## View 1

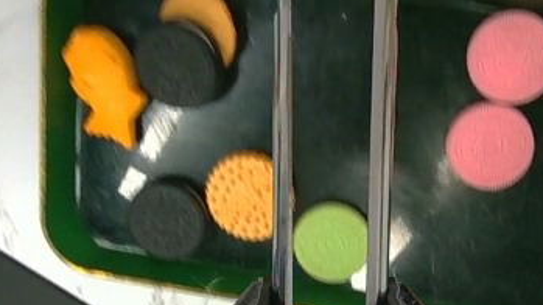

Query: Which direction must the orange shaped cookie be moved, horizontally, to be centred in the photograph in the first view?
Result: Right.
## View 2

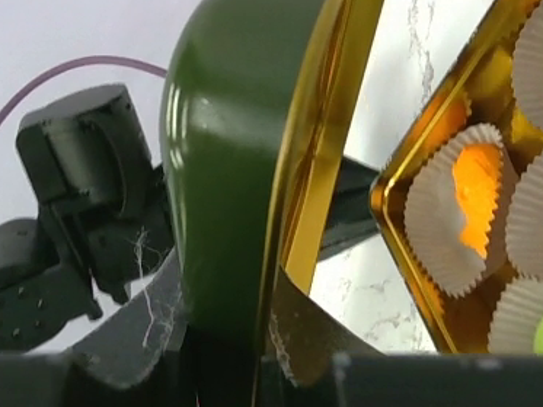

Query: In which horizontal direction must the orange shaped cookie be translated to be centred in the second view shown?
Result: Left.
